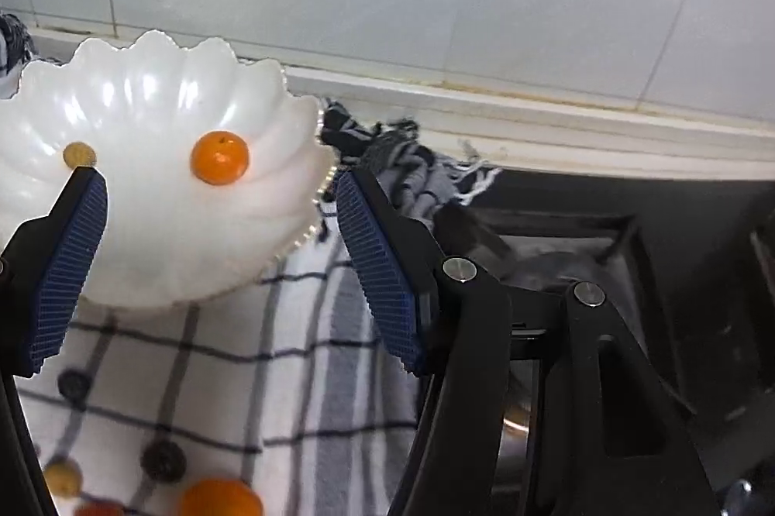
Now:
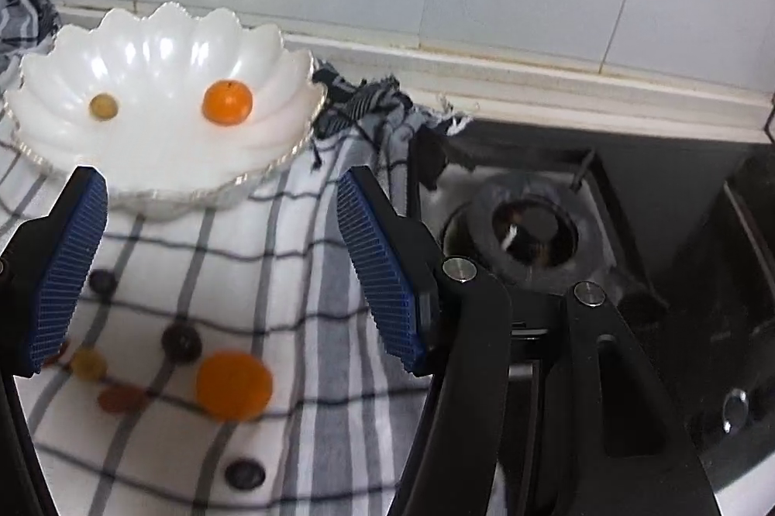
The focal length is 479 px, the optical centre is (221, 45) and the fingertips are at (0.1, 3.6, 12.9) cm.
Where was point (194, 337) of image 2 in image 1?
[177, 457]
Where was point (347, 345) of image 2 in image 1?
[349, 465]
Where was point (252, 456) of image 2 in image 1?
out of view
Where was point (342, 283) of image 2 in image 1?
[347, 392]
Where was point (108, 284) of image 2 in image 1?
[79, 388]
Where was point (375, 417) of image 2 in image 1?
out of view
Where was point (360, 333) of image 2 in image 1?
[364, 454]
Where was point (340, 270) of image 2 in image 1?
[345, 376]
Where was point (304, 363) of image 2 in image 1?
[299, 486]
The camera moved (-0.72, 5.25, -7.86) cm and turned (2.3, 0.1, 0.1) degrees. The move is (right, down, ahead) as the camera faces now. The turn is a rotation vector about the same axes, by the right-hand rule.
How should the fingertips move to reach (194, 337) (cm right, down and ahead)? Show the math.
Match in image 1: (177, 457)
Lens distortion: too large to triangulate
Estimated depth: about 25.5 cm
Right of the camera: about -1.7 cm
Down from the camera: about 18.0 cm
From the fingertips = (right, down, depth) - fingertips = (-1.7, 18.0, 25.5) - (0.1, 3.6, 12.9) = (-1.8, 14.4, 12.6) cm
Between the fingers? no
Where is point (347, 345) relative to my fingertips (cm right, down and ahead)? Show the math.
Match in image 1: (349, 465)
Lens distortion: too large to triangulate
Estimated depth: about 25.3 cm
Right of the camera: about 8.0 cm
Down from the camera: about 19.1 cm
From the fingertips = (right, down, depth) - fingertips = (8.0, 19.1, 25.3) - (0.1, 3.6, 12.9) = (7.9, 15.5, 12.4) cm
Between the fingers? no
